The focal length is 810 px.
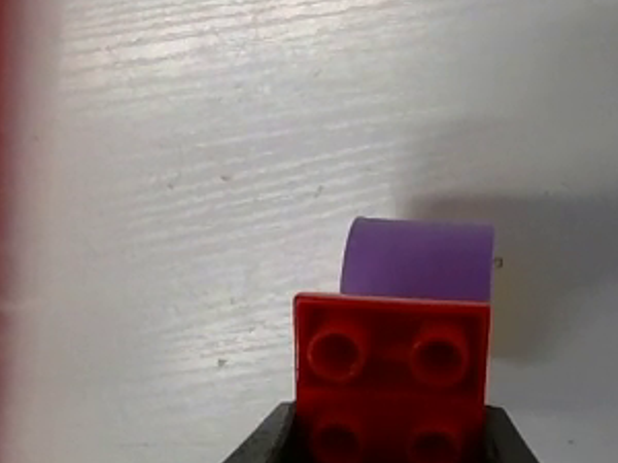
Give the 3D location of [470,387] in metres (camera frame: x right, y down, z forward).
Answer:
(0.026, 0.025, 0.126)

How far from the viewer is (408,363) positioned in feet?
0.41

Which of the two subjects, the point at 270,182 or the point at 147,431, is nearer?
the point at 270,182

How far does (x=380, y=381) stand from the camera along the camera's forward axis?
12.8 centimetres

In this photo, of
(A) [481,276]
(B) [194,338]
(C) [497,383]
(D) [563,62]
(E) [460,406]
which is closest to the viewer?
(E) [460,406]

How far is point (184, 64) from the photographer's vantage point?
22.4 centimetres

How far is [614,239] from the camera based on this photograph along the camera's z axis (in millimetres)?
204

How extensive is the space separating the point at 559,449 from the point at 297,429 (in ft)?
0.39

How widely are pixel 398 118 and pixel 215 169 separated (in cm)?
5.3

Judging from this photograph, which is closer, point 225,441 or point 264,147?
point 264,147

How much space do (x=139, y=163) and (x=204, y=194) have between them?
0.02m

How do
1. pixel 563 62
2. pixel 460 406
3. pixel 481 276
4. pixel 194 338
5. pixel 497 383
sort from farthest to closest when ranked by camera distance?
pixel 194 338, pixel 497 383, pixel 563 62, pixel 481 276, pixel 460 406

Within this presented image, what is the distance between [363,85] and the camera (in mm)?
212

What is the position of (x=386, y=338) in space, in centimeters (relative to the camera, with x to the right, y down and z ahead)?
(1.2, 1.7, 12.6)

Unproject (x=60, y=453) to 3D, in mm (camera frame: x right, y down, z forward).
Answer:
(-79, 72, 266)

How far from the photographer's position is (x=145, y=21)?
224 millimetres

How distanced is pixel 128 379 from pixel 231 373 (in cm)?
3.3

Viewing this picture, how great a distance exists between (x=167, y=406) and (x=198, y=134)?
3.31 inches

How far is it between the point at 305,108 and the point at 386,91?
0.02m

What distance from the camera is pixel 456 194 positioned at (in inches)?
8.37

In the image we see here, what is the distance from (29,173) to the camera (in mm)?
243

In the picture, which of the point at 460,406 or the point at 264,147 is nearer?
the point at 460,406

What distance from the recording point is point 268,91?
0.720 ft
